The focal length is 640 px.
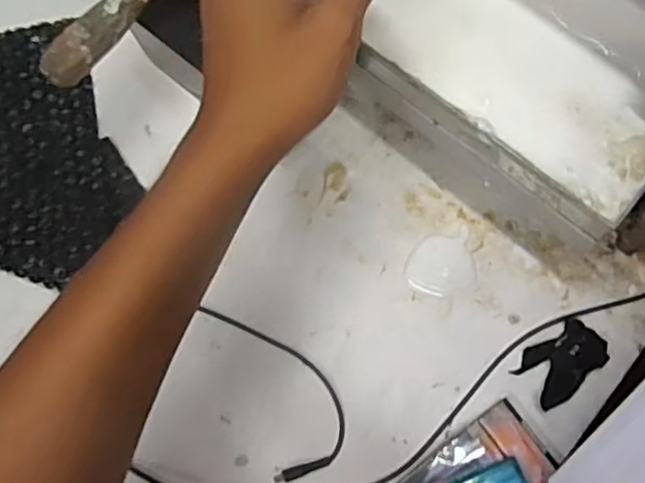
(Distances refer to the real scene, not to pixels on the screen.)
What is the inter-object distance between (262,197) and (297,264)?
0.056 m

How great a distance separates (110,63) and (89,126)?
0.054 m

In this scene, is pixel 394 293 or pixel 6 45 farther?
pixel 6 45

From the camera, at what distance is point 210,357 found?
458 millimetres

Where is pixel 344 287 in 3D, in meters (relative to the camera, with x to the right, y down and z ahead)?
(0.017, 0.033, 0.464)

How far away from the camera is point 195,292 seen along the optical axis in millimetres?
300

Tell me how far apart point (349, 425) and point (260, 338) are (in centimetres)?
8.7

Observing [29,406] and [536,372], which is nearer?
[29,406]

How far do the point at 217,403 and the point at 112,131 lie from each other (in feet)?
0.728

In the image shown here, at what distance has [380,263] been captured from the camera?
0.466 metres

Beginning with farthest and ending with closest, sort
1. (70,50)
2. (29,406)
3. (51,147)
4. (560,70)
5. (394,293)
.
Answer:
(51,147) > (394,293) > (70,50) > (560,70) > (29,406)

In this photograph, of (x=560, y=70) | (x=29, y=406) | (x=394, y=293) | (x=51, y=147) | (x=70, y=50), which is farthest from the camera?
(x=51, y=147)

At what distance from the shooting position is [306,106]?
0.282 metres

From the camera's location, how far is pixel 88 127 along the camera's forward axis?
51.5 centimetres

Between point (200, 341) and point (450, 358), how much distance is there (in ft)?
0.576

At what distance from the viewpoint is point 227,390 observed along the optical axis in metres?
0.450

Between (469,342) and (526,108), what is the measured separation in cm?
16.8

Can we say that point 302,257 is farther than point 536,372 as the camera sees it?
Yes

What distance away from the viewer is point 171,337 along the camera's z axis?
0.298m

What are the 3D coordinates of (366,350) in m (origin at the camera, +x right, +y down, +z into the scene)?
(0.032, 0.076, 0.448)

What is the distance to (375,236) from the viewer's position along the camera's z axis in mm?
472

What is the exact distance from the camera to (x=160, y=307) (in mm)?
282

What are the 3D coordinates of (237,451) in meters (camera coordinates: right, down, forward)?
(-0.056, 0.140, 0.437)
